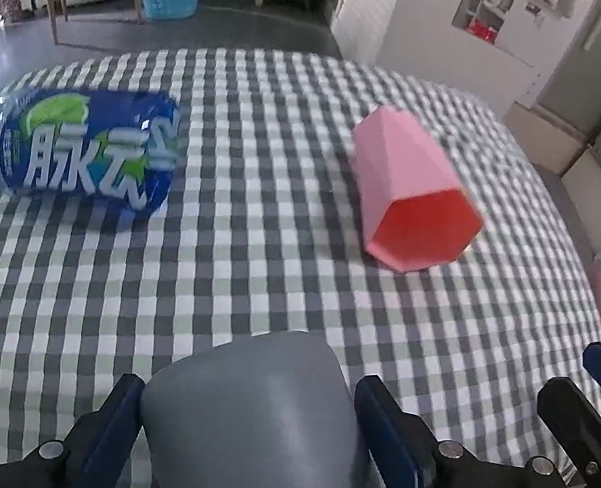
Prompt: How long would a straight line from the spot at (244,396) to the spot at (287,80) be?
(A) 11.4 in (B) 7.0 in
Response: (A) 11.4 in

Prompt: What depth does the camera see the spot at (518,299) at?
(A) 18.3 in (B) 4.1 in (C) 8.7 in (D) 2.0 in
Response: (C) 8.7 in

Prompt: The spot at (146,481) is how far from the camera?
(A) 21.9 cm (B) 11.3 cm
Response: (B) 11.3 cm

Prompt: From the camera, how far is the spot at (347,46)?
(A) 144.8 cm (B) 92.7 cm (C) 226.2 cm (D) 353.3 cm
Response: (A) 144.8 cm

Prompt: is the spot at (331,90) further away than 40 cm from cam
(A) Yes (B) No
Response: (B) No

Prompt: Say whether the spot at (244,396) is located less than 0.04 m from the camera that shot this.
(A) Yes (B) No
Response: (B) No

